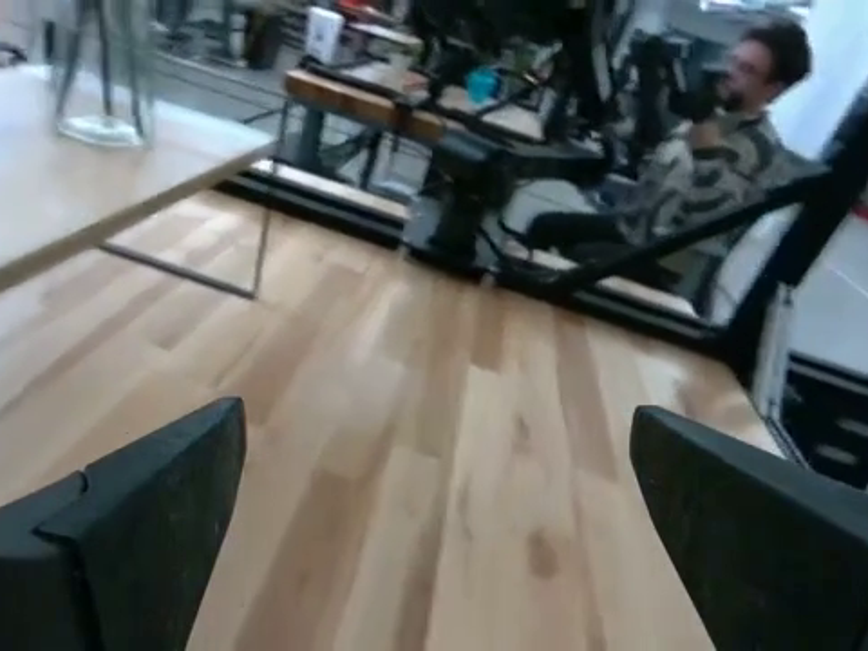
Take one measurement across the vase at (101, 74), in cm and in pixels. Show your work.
Actual size ≈ 5.3 cm
Edge pixels: (53, 74), (150, 74)
Size in pixels = 150 - 53 = 97 px
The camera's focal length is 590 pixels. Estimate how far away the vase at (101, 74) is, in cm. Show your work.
Depth = focal length * actual size / size in pixels = 590 * 5.3 / 97 = 32.2 cm
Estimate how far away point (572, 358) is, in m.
0.617
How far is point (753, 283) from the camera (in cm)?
68.4
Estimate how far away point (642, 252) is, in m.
0.692
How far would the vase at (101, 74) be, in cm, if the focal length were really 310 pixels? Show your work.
Depth = focal length * actual size / size in pixels = 310 * 5.3 / 97 = 16.9 cm
